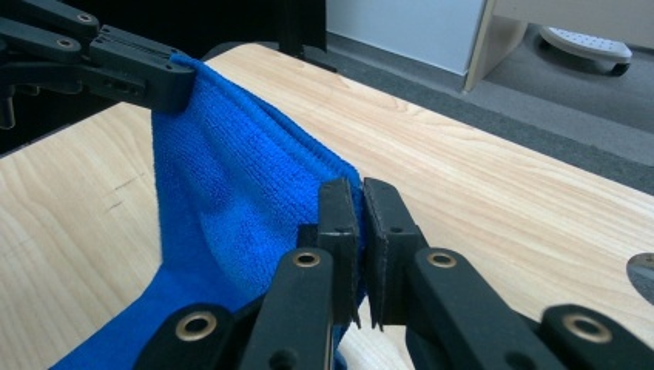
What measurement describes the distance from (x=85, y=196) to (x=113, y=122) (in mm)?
121

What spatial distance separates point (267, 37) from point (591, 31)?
1.302m

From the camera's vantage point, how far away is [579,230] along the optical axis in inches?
10.30

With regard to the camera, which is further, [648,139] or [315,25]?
[315,25]

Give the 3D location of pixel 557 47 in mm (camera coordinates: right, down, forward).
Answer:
(1049, -625, 1508)

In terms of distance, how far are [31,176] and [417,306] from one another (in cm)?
42.3

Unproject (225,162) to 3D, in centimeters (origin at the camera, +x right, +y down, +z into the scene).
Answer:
(-4.5, -1.0, 15.0)

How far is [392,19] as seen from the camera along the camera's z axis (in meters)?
1.459

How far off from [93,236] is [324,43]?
59.26 inches

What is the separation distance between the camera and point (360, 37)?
1634 mm

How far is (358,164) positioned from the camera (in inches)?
12.84

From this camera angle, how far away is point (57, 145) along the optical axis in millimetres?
375

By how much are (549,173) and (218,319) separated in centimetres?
33.5

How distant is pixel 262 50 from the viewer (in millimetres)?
508

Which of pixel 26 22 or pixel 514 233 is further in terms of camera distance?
pixel 514 233

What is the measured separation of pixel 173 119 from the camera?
166mm

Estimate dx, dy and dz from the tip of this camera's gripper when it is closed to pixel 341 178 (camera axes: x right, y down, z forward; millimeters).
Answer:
(-4, -9, -5)

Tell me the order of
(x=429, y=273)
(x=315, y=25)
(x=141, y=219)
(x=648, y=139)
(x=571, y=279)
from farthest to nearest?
(x=315, y=25) → (x=648, y=139) → (x=141, y=219) → (x=571, y=279) → (x=429, y=273)

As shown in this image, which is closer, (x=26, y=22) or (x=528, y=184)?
(x=26, y=22)

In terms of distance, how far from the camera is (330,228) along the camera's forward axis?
75 millimetres

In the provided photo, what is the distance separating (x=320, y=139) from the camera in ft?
1.167

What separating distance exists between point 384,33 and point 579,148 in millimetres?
913

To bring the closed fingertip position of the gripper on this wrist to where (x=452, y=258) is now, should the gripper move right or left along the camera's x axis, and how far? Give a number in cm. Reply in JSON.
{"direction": "right", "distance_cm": 1.7}

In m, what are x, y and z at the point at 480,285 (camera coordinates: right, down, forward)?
(0.028, 0.018, 0.060)

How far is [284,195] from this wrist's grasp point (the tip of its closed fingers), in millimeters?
23

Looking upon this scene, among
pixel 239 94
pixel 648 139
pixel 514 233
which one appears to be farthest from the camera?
pixel 648 139

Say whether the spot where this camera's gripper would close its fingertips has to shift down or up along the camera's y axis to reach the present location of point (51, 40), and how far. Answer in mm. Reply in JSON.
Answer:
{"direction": "up", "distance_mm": 62}
